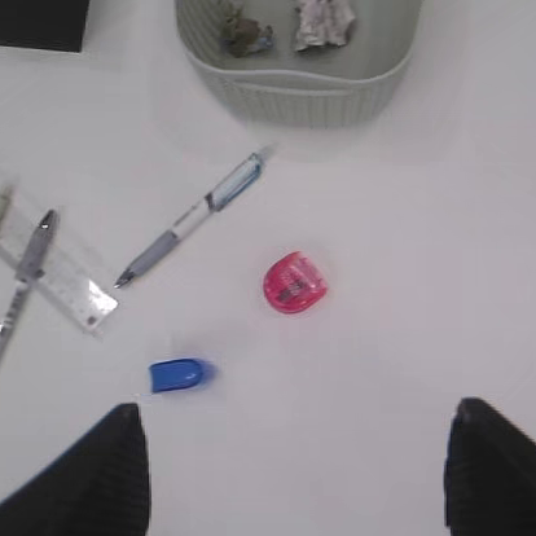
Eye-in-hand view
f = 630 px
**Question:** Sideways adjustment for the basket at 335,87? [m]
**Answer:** Roughly 0.03 metres right for the basket at 335,87.

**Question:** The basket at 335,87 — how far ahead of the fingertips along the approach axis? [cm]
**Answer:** 30 centimetres forward.

